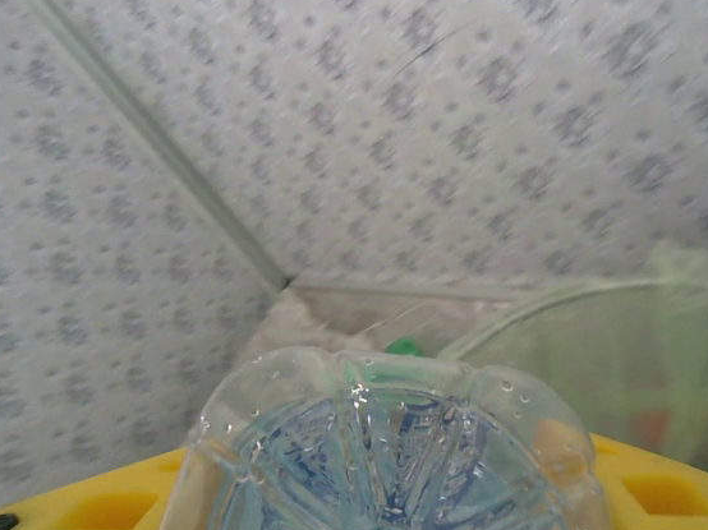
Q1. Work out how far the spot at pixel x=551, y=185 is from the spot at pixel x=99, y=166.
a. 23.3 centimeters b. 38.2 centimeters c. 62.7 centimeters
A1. c

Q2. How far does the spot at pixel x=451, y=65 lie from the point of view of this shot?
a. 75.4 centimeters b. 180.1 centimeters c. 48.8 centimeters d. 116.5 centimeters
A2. c

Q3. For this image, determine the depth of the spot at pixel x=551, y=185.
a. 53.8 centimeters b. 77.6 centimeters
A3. a

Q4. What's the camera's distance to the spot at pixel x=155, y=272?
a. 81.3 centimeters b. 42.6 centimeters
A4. a

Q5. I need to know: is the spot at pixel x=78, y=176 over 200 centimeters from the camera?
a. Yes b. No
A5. b

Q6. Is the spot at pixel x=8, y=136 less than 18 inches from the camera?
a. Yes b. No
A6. b

